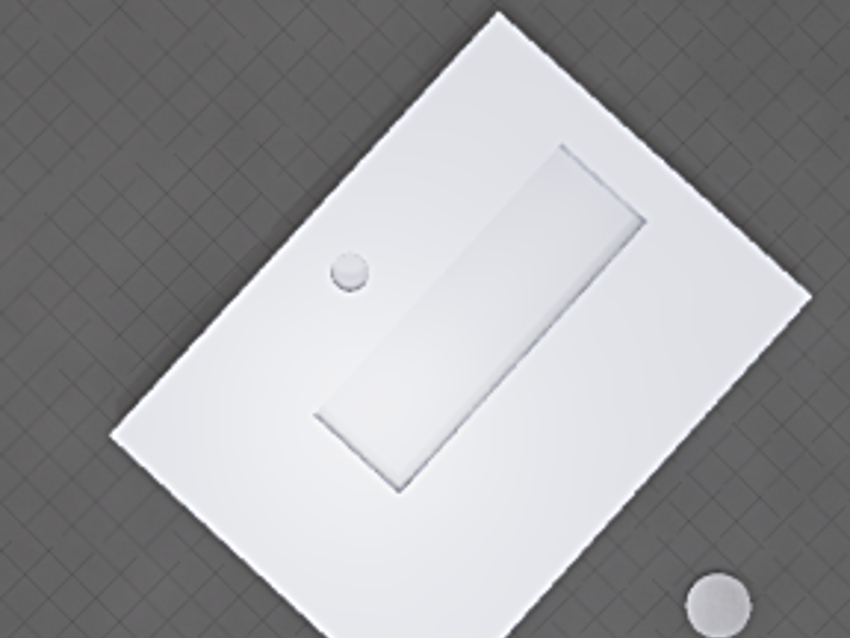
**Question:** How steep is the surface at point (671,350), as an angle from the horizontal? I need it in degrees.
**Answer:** 0

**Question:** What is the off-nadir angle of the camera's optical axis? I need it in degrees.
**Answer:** 3

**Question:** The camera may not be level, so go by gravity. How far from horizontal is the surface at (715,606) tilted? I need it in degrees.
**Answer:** 0

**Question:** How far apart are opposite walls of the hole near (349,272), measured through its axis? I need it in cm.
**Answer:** 1.3

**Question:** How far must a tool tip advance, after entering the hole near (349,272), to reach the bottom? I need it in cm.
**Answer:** 1.0

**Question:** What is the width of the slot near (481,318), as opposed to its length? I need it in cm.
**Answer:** 4.0

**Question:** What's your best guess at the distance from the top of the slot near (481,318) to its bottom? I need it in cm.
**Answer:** 0.8

